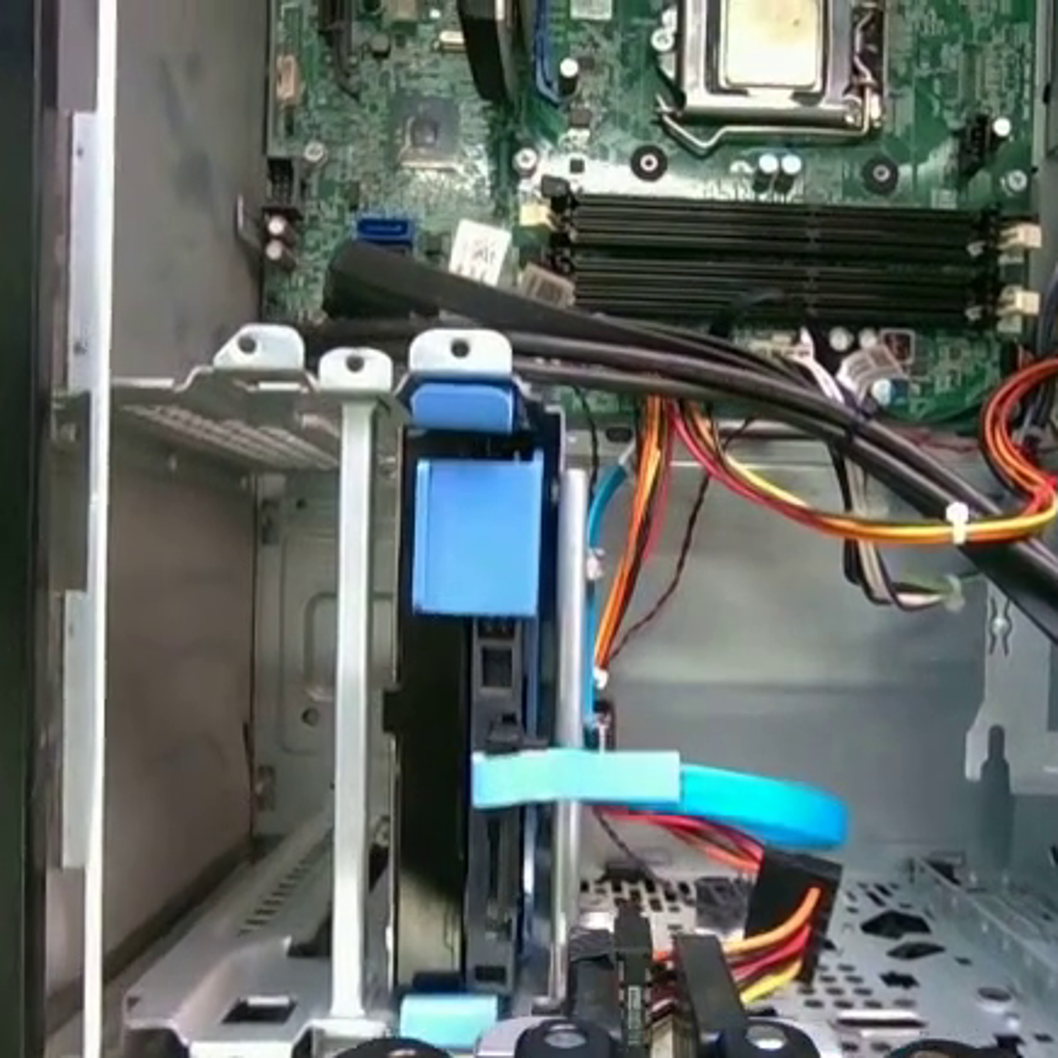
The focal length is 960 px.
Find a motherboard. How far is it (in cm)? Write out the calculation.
Location: (748, 168)
Opposite edges: (265, 212), (1027, 212)
Apparent size = 1027 - 265 = 762 px
Real size ≈ 24.2 cm
Depth = focal length · real size / apparent size = 960 · 24.2 / 762 = 30.5 cm
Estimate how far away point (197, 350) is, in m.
0.255
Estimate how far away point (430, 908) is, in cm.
16.9
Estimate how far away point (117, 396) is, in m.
0.165
